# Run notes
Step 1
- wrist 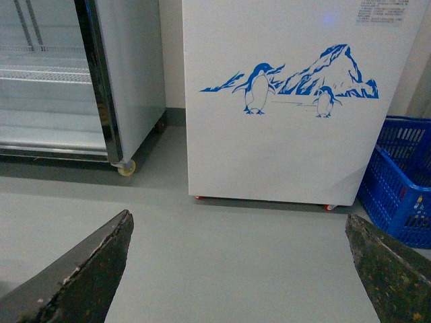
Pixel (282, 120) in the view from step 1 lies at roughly 0.678 meters from the camera.
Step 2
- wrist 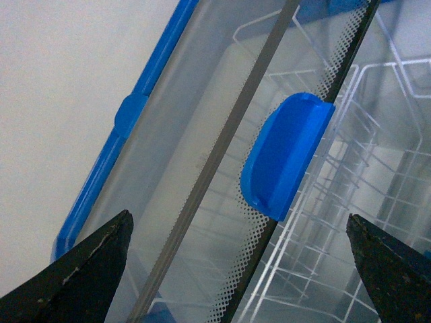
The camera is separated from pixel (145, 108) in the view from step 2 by 0.408 meters.
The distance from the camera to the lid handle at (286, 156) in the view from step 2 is 0.170 meters.
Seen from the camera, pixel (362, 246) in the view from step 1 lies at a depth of 0.090 meters.
